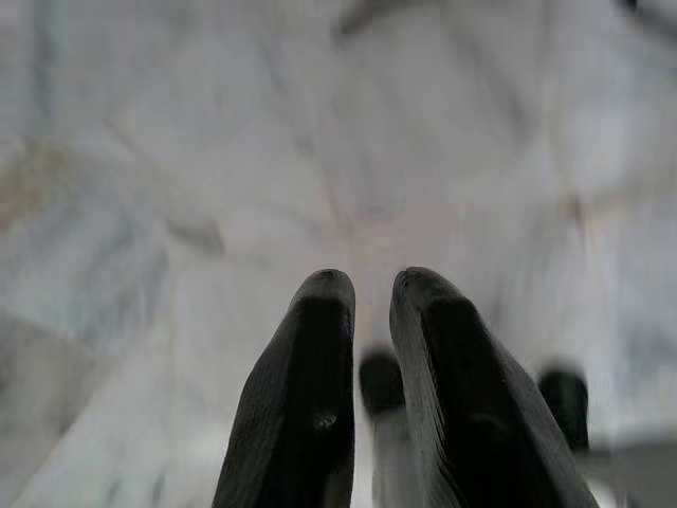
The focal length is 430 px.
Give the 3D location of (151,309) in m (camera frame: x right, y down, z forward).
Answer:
(-0.328, 0.099, 0.740)

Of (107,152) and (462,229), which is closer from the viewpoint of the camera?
(462,229)

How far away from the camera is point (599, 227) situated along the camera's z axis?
0.689m

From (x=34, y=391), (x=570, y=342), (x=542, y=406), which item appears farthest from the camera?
(x=34, y=391)

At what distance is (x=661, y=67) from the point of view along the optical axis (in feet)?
2.633

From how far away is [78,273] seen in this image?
788mm

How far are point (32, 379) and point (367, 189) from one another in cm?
68.1

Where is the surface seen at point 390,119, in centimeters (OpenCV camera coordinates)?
(9.2, -24.9, 80.3)

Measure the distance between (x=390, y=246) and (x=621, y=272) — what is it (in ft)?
1.180

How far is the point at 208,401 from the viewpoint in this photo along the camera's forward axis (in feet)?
2.253

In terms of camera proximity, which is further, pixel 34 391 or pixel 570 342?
pixel 34 391

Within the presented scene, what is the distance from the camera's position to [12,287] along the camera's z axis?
80.4 cm

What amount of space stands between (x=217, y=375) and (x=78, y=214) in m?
0.424

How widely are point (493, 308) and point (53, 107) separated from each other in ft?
3.044

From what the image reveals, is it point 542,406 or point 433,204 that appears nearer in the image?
point 542,406

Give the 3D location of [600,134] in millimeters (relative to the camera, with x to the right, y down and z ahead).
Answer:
(462, -210, 763)

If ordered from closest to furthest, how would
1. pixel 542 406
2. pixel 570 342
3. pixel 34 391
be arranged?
pixel 542 406, pixel 570 342, pixel 34 391

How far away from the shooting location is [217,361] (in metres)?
0.699

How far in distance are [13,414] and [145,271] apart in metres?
0.334

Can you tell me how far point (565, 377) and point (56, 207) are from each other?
0.944 metres

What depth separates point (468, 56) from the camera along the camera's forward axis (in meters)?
0.826

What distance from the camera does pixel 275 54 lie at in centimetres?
84.5

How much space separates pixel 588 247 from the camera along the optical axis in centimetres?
68.0
